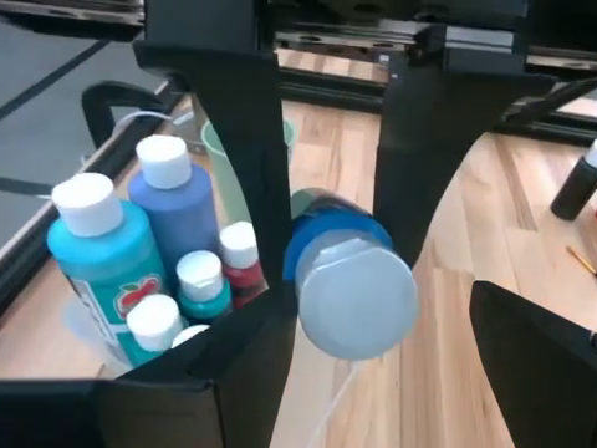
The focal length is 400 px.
Is 'go left' good advice for getting the gripper to the blue bottle located at (101,244), judging by the camera view?
Answer: yes
If the photo were rotated 180 degrees, which side would the blue bottle located at (101,244) end up on, left or right?
Answer: right
